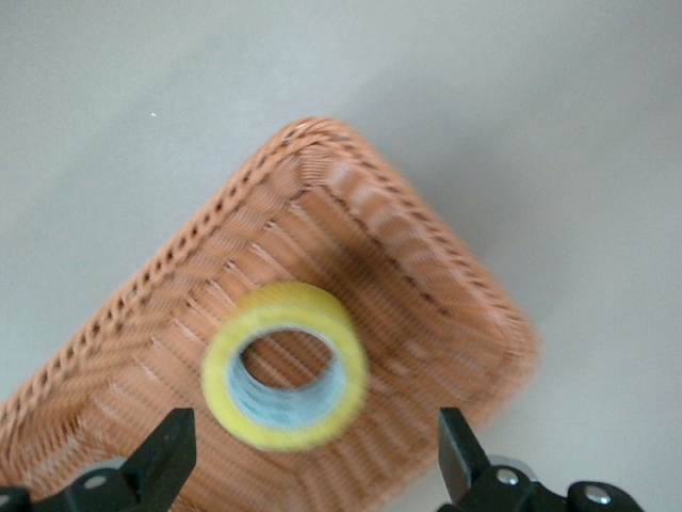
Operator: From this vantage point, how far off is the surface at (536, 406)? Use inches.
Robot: Roughly 14.7 in.
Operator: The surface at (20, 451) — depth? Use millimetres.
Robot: Roughly 285 mm.
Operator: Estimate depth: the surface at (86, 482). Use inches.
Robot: Roughly 4.0 in.
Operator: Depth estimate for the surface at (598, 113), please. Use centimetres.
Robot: Roughly 32.1 cm.
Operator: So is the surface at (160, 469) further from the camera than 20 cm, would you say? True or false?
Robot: False.
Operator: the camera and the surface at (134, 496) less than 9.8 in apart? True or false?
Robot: True.
